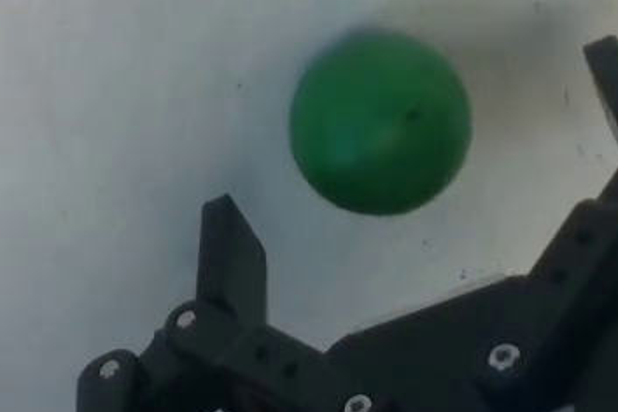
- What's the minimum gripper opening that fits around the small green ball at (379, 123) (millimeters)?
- Roughly 43 mm.
